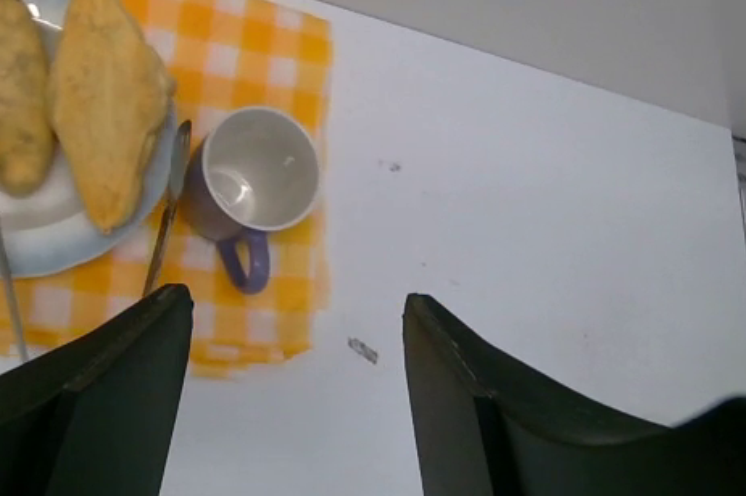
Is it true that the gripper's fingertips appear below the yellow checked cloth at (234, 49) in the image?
yes
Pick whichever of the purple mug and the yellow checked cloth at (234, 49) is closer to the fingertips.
purple mug
